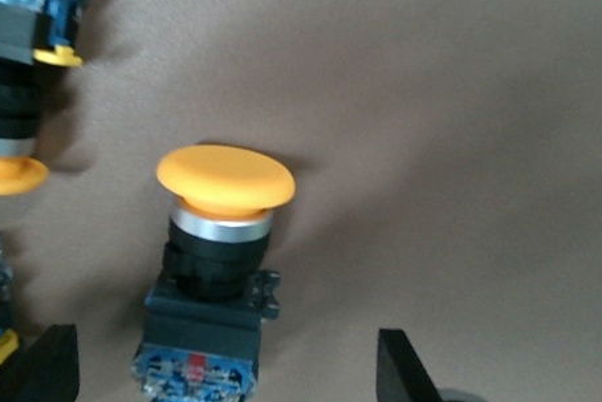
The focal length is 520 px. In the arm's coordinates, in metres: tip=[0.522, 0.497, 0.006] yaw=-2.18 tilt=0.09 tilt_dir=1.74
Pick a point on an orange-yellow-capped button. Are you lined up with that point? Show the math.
Orange-yellow-capped button: at (212, 276)
Where the gripper would land: (232, 338)
Offset right in the image ≈ -0.002 m
Offset up in the image ≈ 0.028 m
Image right, in the arm's axes = (cos(yaw), sin(yaw)) = (cos(-2.18), sin(-2.18)) = (-0.572, -0.820)
Image up, in the arm's axes = (-sin(yaw), cos(yaw)) = (0.820, -0.572)
Move = offset right × image right + offset up × image up = -0.002 × (-0.572, -0.820) + 0.028 × (0.820, -0.572) = (0.024, -0.014) m
Goal = tip + move = (0.522, 0.497) + (0.024, -0.014) = (0.546, 0.483) m
Length of the move = √(0.024² + (-0.014)²) = 0.028 m
Lined up (within 0.02 m)? 0.028 ≥ 0.02, so no
